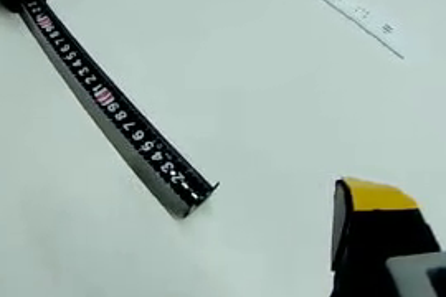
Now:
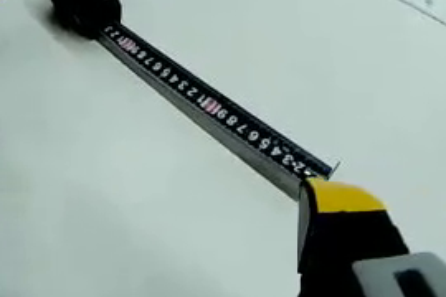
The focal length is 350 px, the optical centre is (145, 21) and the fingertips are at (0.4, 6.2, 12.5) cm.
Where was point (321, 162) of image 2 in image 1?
[201, 177]
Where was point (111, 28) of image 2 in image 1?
[35, 4]
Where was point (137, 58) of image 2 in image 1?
[49, 37]
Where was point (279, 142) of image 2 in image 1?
[163, 147]
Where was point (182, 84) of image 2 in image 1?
[83, 70]
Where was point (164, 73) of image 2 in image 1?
[69, 56]
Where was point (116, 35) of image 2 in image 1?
[37, 11]
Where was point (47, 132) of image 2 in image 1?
out of view
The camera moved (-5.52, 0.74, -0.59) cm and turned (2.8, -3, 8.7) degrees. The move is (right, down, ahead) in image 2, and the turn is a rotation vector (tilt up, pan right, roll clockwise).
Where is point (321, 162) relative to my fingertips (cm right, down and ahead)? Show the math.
Same point in image 1: (201, 177)
Lens distortion: too large to triangulate
Depth by eye ~ 19.7 cm
Right of the camera ~ 11.6 cm
Down from the camera ~ 9.3 cm
Offset = (right, down, depth) - fingertips = (11.6, 9.3, 19.7) - (0.4, 6.2, 12.5) = (11.2, 3.1, 7.2) cm
Would the fingertips close on that exact spot? no
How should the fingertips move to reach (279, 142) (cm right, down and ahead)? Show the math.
Same point in image 1: (163, 147)
Lens distortion: too large to triangulate
Depth by eye ~ 21.5 cm
Right of the camera ~ 9.1 cm
Down from the camera ~ 8.3 cm
Offset = (right, down, depth) - fingertips = (9.1, 8.3, 21.5) - (0.4, 6.2, 12.5) = (8.7, 2.1, 9.0) cm
Would the fingertips close on that exact spot? no
